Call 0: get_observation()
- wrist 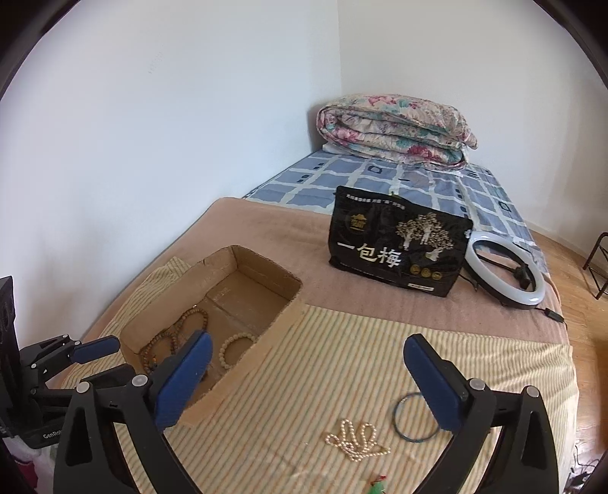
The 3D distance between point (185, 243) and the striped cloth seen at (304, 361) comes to 404 millimetres.
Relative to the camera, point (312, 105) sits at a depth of 947 millimetres.
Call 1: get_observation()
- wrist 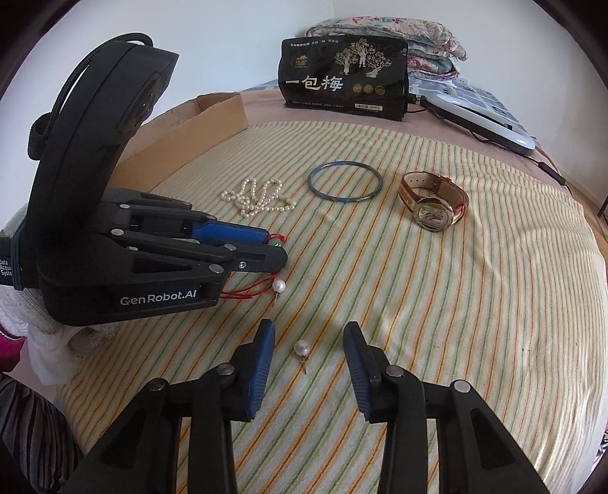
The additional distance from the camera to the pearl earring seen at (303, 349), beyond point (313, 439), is 28 millimetres.
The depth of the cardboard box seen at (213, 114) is 263 millimetres.
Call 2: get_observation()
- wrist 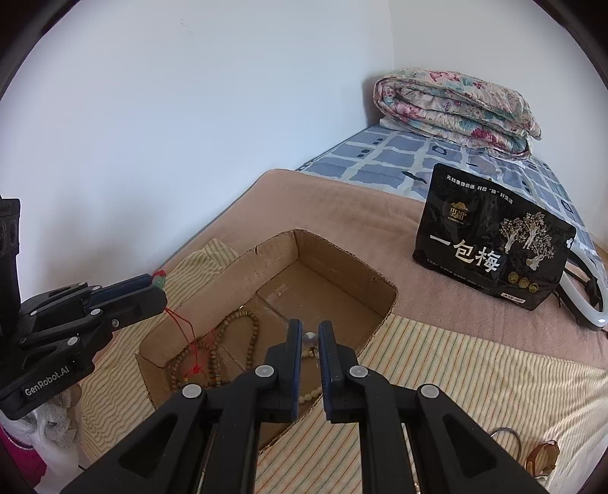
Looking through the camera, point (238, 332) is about 274 millimetres away.
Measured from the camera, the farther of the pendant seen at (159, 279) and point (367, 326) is point (367, 326).
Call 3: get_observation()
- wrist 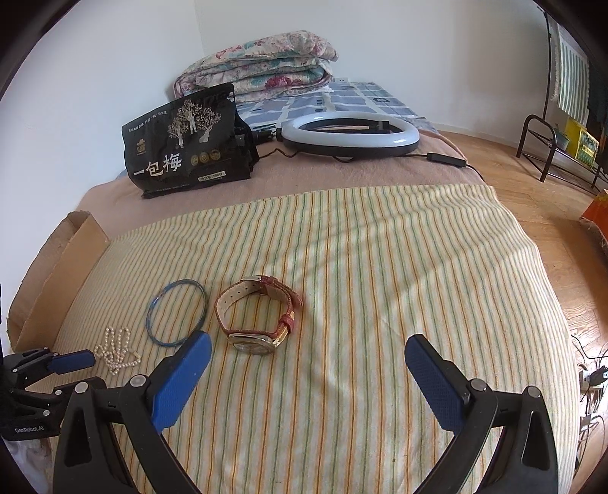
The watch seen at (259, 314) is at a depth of 175 millimetres.
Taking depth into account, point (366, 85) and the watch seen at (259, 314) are 1310 millimetres apart.
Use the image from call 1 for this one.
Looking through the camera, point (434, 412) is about 60 millimetres away.
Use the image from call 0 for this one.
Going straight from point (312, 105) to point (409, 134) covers 483 millimetres.
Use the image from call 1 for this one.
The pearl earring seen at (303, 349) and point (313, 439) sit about 51 millimetres from each other.
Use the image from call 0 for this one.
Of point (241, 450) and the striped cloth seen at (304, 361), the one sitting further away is the striped cloth seen at (304, 361).
